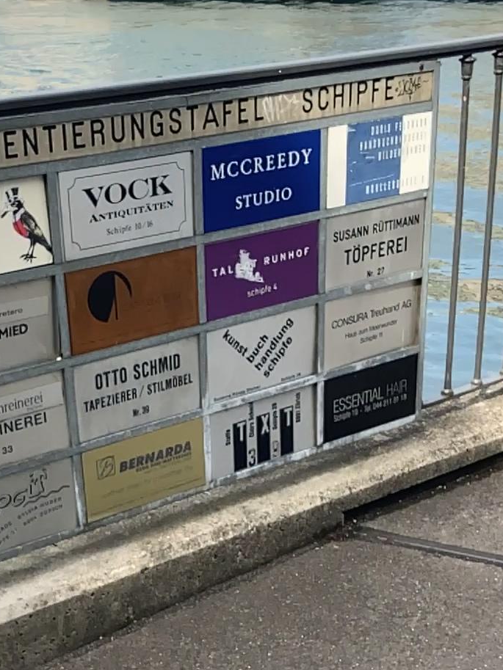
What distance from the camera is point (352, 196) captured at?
2.84 meters

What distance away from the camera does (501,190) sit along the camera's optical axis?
10.6 feet

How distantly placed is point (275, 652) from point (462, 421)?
1.03 meters

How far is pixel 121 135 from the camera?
243 centimetres

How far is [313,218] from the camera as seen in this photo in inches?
110

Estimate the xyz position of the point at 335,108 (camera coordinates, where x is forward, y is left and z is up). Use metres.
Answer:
(2.76, -0.19, 0.51)

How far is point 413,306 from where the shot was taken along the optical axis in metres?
3.09

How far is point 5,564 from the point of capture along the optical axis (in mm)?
2490

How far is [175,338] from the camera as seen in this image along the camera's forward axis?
2640mm

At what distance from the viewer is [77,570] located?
2605mm

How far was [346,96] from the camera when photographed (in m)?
2.77

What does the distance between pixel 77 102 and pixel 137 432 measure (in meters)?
0.73

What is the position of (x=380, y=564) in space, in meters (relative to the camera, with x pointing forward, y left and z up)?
(2.86, -0.32, -0.56)

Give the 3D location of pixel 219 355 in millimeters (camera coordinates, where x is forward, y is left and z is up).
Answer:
(2726, 72, -48)
